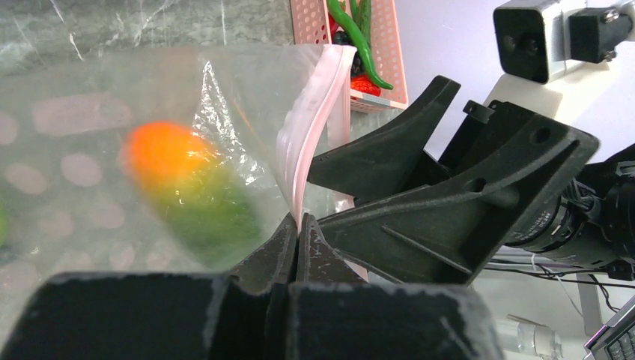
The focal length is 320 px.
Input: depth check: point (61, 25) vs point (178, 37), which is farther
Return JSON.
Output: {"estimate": "point (178, 37)"}
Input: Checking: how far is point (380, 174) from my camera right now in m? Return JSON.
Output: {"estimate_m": 0.227}
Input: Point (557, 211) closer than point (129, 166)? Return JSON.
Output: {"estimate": true}
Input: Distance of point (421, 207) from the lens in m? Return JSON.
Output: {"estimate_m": 0.147}
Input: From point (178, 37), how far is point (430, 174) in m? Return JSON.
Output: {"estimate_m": 0.350}
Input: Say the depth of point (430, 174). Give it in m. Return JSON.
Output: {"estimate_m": 0.215}
